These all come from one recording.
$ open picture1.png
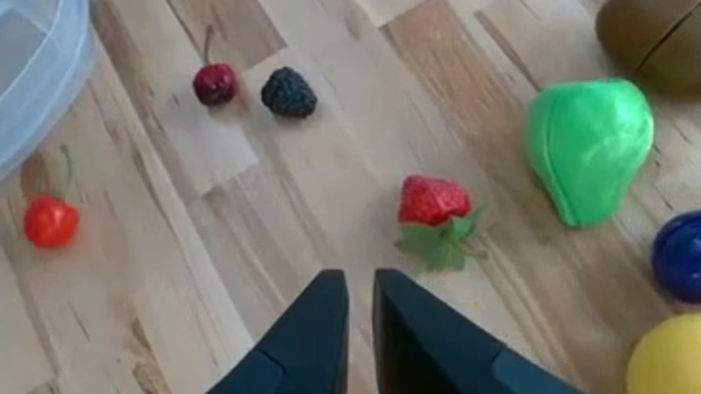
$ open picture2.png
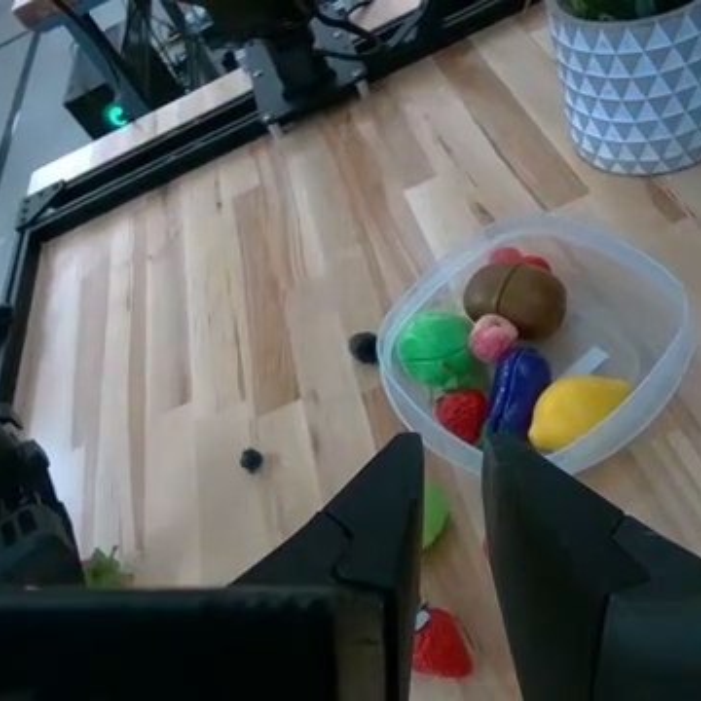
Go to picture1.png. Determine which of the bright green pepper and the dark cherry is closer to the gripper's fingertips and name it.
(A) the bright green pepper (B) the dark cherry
A
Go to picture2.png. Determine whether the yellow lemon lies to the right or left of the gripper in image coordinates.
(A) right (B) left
A
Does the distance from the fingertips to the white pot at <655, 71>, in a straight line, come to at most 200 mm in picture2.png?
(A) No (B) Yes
A
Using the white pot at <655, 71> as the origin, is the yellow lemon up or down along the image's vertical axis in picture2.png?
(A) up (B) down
B
